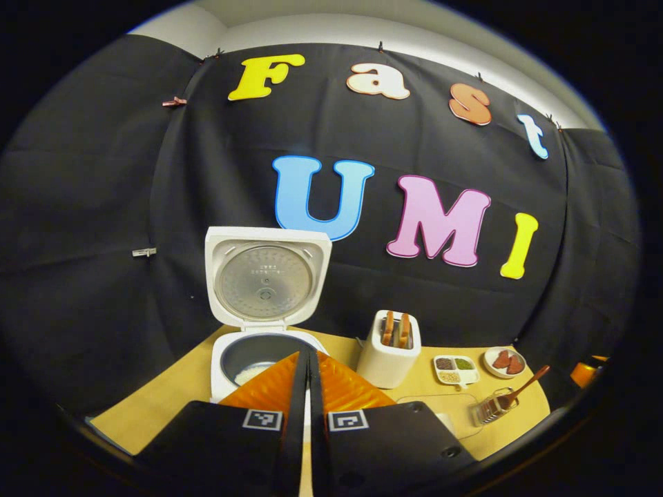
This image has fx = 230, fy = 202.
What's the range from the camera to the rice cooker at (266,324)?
The rice cooker at (266,324) has a depth from the camera of 46 centimeters.

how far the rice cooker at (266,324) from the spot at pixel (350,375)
The estimated distance from the spot at pixel (350,375) to the rice cooker at (266,324) is 40 centimeters.

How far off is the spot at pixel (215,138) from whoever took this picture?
From the lens, the spot at pixel (215,138) is about 65 centimeters away.

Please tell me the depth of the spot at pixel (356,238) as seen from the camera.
The spot at pixel (356,238) sits 72 centimeters from the camera.

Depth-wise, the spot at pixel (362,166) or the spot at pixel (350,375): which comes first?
Of the spot at pixel (362,166) and the spot at pixel (350,375), the one in front from the camera's view is the spot at pixel (350,375).

